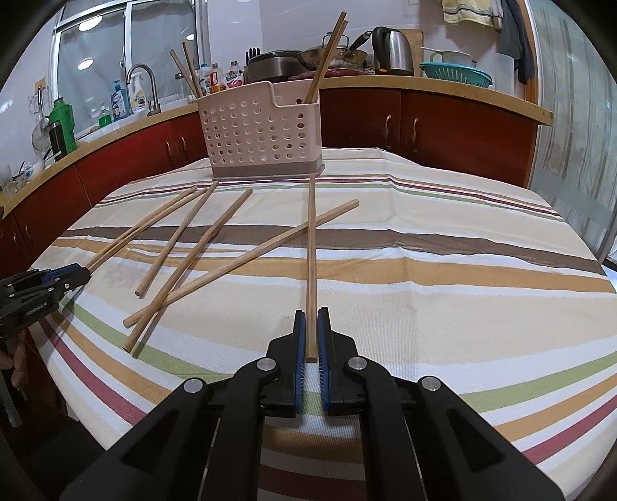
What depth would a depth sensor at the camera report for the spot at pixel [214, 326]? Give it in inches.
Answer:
Somewhere near 5.3 in.
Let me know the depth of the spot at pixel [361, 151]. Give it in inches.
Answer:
The spot at pixel [361, 151] sits about 19.2 in away.
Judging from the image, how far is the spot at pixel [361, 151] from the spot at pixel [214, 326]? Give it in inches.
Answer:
Around 19.2 in, point to point.
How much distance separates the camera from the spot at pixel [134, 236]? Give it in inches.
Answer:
9.4 in or so.
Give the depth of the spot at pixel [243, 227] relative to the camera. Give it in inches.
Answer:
8.8 in, roughly.
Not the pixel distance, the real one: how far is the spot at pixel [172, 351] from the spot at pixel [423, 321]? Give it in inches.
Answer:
Just about 6.0 in.
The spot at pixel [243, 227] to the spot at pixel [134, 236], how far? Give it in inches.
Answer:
Just about 6.3 in.
